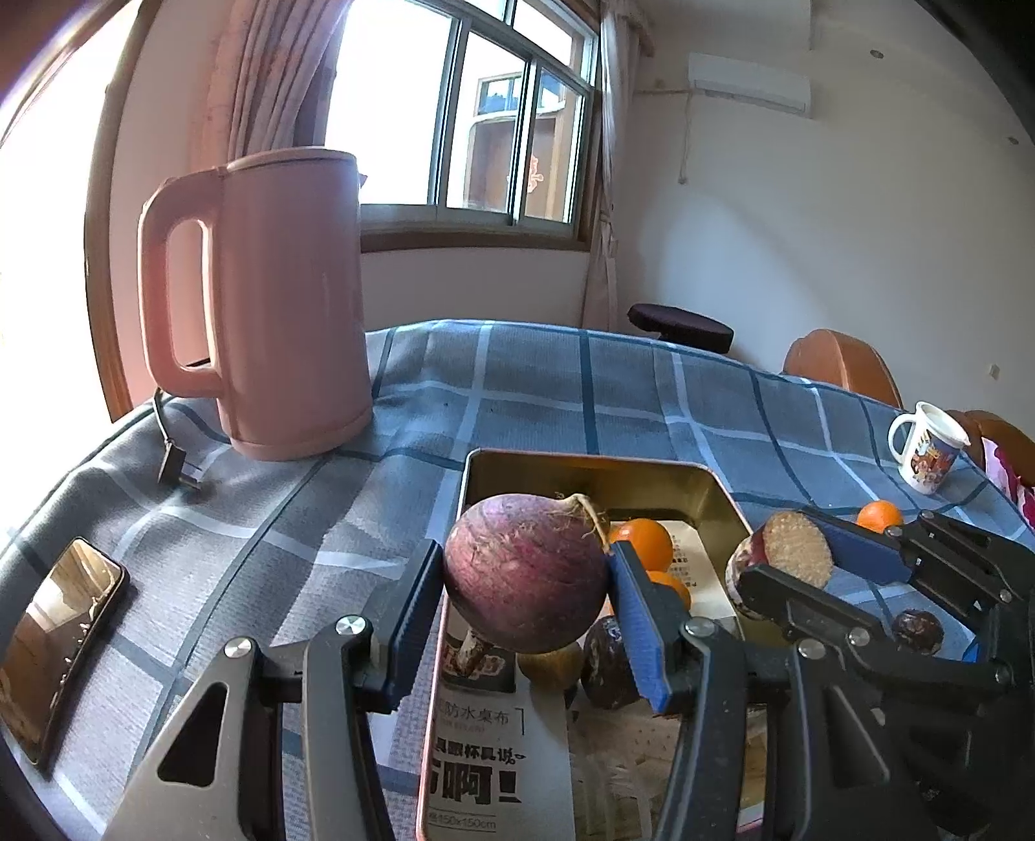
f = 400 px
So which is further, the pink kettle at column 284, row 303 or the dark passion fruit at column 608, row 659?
the pink kettle

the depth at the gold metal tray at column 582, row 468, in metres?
0.231 m

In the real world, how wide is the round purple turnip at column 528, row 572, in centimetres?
4.5 cm

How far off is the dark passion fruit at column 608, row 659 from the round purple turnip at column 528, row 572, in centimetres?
7.0 cm

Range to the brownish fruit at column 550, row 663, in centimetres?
13.7 cm

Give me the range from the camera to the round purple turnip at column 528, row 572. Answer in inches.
3.8 in

